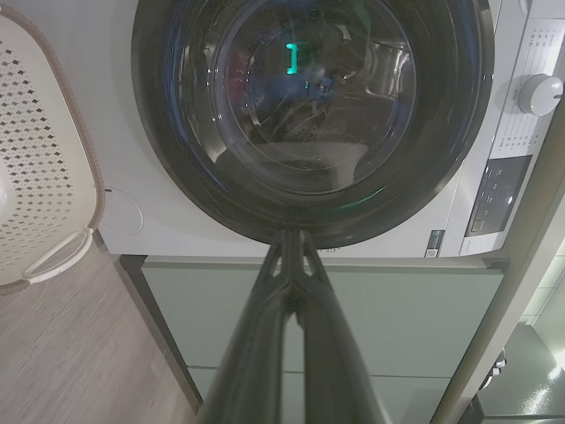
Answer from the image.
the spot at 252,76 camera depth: 43.2 cm.
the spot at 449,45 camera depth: 33.9 cm.
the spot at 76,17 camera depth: 40.0 cm.
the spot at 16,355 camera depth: 47.8 cm.
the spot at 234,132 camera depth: 47.8 cm.
